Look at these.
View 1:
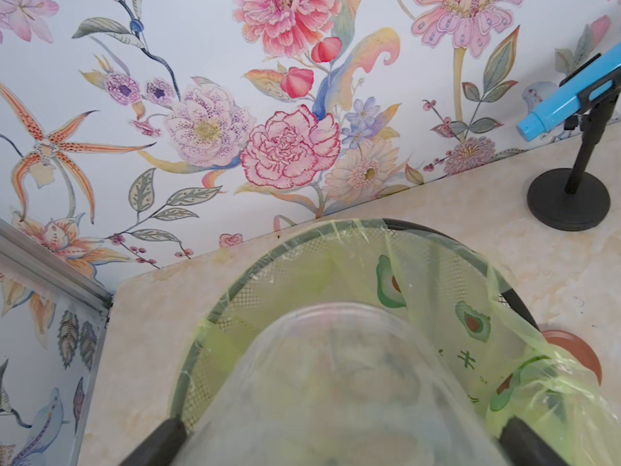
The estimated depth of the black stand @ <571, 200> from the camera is 19.5 in.
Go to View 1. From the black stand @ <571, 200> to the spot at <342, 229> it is 17.1 in.
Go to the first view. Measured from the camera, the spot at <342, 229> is 10.8 in away.
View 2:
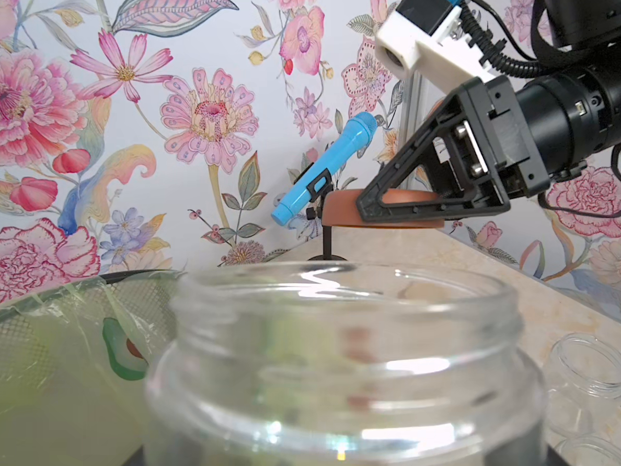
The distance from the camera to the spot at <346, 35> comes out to 25.8 in.
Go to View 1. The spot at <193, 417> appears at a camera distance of 9.5 in.
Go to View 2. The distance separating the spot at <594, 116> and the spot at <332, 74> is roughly 21.3 in.
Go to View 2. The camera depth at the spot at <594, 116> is 7.3 in.
